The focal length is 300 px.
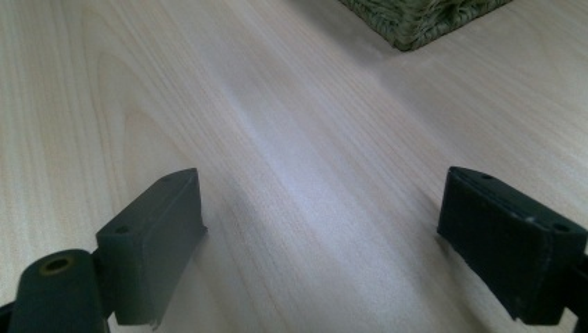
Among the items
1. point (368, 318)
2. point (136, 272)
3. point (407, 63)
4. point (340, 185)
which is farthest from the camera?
point (407, 63)

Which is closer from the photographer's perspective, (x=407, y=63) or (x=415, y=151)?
(x=415, y=151)

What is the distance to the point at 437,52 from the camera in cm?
14.0

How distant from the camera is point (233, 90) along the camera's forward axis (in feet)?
0.432

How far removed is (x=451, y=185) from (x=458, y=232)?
0.012m

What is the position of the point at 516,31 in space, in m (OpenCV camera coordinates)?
(0.109, -0.066, 0.146)

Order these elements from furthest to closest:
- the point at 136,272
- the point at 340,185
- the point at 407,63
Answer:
the point at 407,63, the point at 340,185, the point at 136,272

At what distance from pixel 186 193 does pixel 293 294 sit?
0.044m

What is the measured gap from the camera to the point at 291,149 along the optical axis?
117 mm

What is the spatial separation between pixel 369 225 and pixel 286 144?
0.043 meters

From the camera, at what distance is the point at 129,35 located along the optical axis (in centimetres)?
15.1

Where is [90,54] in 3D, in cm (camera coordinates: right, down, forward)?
(-9.8, -5.4, 14.5)

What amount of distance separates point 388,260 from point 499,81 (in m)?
0.097

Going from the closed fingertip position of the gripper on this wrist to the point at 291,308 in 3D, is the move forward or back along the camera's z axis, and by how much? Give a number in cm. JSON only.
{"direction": "back", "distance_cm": 2.3}

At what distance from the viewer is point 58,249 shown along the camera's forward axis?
9.9 cm

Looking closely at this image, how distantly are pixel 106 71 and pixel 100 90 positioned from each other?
0.012 metres

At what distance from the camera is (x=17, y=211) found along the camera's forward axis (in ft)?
0.347

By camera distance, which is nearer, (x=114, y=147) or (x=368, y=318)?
(x=368, y=318)

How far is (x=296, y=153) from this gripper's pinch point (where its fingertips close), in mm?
14

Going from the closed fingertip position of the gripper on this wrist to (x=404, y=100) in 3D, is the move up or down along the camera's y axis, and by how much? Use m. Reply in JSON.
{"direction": "up", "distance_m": 0.034}

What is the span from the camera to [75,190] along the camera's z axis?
0.359 ft

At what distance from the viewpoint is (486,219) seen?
0.066 m

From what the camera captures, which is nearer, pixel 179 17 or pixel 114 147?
pixel 114 147

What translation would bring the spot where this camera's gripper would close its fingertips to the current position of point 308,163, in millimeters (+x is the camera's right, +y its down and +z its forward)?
(-3, -8, 1)

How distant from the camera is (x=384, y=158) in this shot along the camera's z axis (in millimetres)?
114

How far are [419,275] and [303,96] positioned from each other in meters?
0.081

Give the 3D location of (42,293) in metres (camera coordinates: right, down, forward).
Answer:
(-0.039, 0.020, 0.047)
